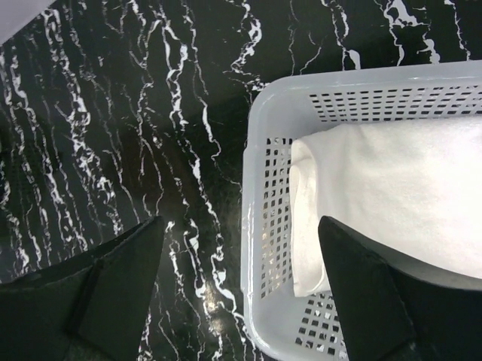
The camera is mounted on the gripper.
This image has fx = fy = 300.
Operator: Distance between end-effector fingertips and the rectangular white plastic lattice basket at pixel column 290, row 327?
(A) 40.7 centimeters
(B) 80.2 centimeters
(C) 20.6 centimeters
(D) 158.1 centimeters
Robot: C
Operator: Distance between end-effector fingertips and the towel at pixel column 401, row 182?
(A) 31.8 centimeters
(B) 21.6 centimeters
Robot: B
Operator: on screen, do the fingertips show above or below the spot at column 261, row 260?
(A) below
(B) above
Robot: B
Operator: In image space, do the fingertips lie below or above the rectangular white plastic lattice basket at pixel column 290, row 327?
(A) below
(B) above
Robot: B
